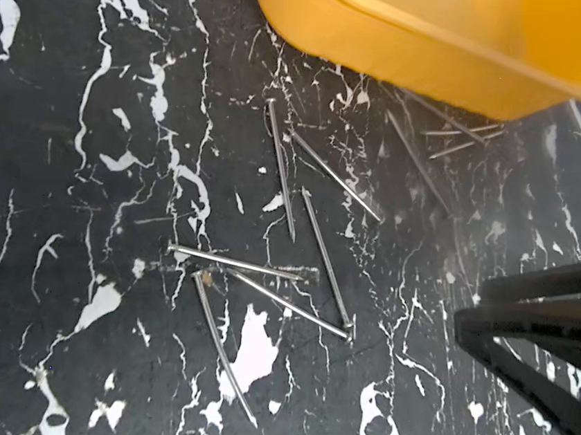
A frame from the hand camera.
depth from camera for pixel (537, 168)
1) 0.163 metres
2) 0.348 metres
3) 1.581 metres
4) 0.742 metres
2
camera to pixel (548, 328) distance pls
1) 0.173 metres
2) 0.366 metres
1
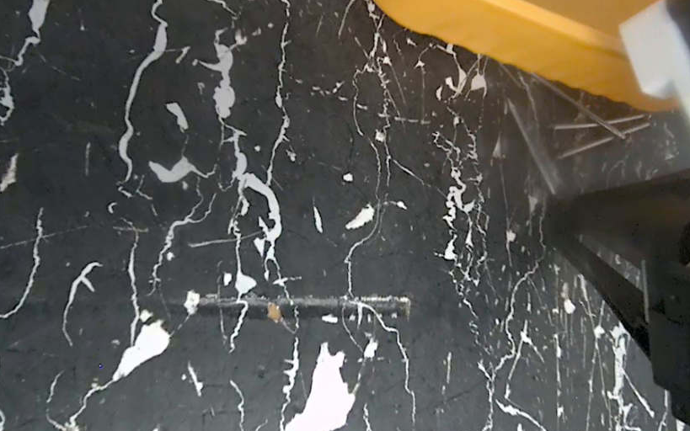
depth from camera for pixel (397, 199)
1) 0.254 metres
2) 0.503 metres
1
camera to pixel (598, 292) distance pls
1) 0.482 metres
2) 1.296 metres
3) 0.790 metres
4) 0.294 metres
4
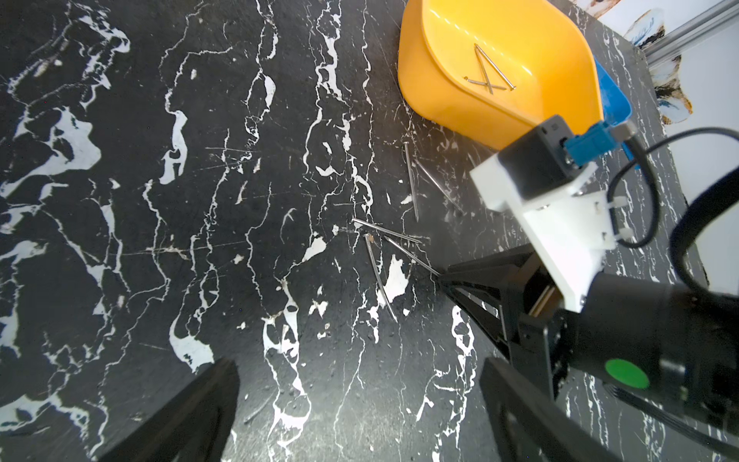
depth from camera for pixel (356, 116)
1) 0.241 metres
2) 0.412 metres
1
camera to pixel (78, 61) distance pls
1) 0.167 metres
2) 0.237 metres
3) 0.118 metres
1
